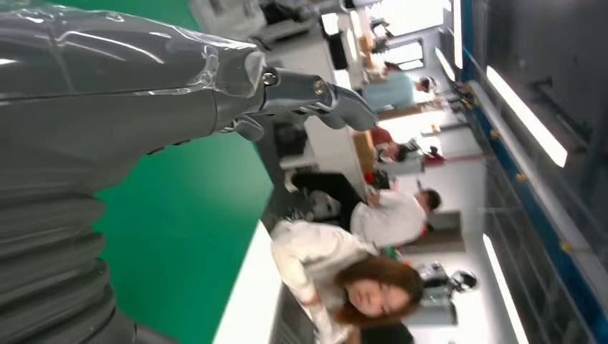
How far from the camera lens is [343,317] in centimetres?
113.3
